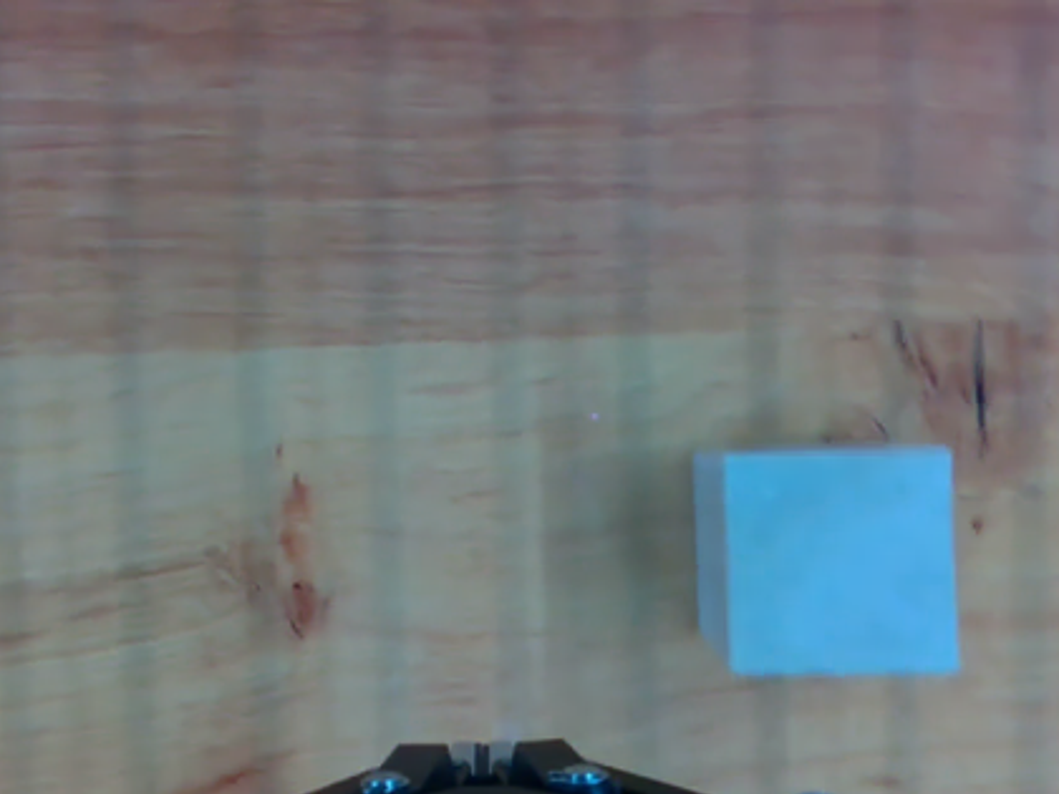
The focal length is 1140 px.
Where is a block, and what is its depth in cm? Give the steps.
Position in the image: (825, 593)
Edges: (823, 449), (829, 673)
Span in the image = √((829 - 823)² + (673 - 449)²) = 224 px
True span ≈ 5.9 cm
Distance = focal length × true span / span in the image = 1140 × 5.9 / 224 = 30.0 cm
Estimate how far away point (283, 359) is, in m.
0.362
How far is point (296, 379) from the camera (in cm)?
36.2
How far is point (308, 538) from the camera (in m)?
0.364
